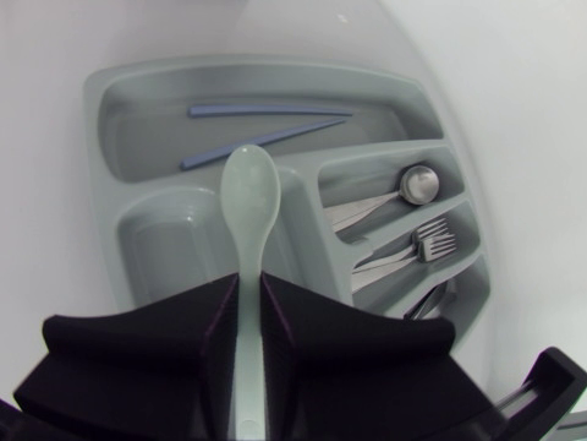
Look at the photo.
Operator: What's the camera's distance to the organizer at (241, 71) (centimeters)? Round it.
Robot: Roughly 17 centimeters from the viewpoint.
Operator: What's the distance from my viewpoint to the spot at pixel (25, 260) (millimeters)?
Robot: 104 millimeters.
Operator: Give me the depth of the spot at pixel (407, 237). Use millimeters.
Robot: Roughly 269 millimeters from the viewpoint.
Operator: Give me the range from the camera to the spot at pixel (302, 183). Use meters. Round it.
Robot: Roughly 0.16 meters.
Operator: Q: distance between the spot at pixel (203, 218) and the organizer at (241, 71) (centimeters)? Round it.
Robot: They're about 11 centimeters apart.
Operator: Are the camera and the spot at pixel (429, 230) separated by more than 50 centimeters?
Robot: Nope
